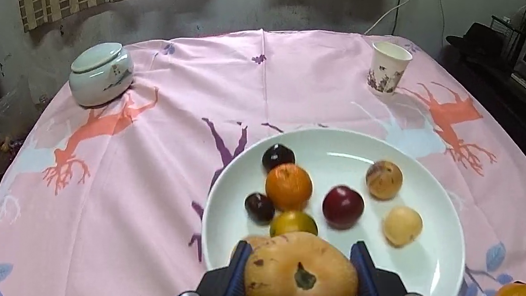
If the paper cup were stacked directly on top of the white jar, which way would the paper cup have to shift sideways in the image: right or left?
Left.

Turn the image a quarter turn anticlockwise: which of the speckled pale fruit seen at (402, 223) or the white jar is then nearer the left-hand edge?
The white jar.

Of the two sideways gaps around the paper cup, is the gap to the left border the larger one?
Yes.

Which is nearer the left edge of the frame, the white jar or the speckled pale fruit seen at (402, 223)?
The white jar.

